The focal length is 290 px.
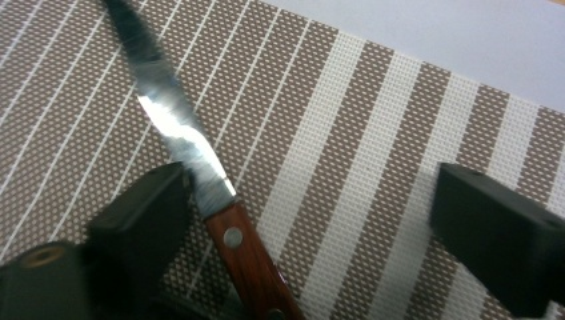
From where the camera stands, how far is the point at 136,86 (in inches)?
4.23

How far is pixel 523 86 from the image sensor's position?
0.11 metres

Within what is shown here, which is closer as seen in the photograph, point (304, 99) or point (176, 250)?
point (176, 250)

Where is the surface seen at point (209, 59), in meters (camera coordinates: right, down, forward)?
(-0.027, -0.038, 0.109)

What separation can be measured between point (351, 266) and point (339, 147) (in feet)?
0.13

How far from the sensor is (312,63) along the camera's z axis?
109 millimetres

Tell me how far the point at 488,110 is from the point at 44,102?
6.46 inches

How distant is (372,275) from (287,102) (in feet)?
0.22

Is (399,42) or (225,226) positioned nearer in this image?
(225,226)

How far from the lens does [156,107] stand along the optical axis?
10.5 centimetres

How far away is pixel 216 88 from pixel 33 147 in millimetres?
69

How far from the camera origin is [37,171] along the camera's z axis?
0.10 m

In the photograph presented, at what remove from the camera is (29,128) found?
105 mm

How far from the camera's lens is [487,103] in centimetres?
10.7

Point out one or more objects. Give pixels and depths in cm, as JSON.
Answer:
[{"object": "knife", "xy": [200, 174], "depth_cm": 9.3}, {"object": "striped mat", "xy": [372, 134], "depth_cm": 10.4}]

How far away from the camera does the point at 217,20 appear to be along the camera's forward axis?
4.42 inches

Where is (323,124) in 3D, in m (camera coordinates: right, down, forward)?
(0.015, -0.013, 0.105)
